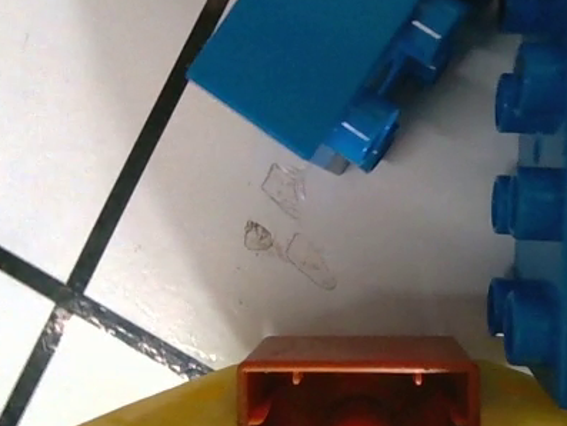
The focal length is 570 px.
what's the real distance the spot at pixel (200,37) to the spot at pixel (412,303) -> About 6 cm
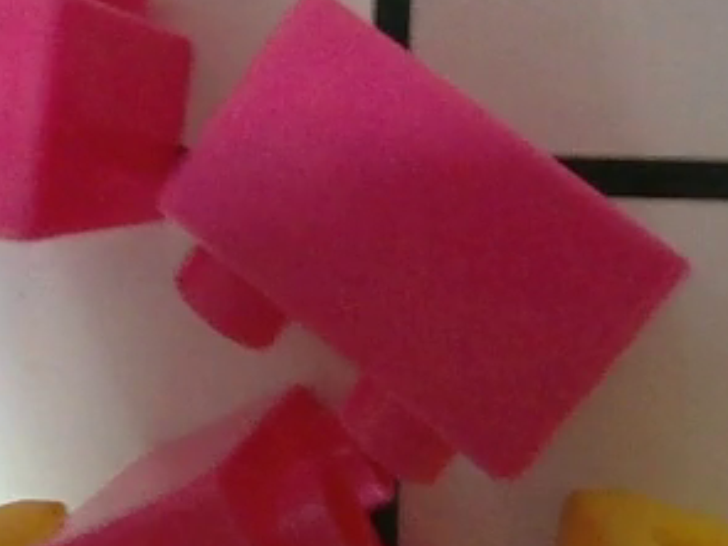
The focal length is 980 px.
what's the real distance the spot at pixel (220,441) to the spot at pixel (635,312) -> About 4 cm
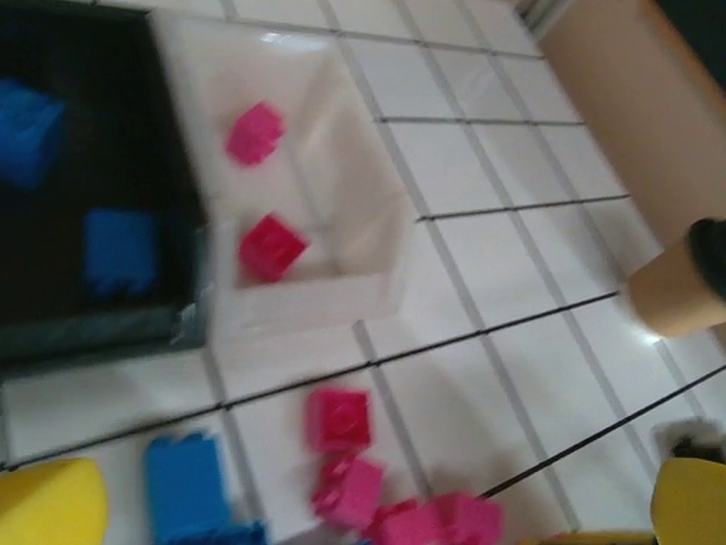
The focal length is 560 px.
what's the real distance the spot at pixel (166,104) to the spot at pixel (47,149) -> About 7 cm
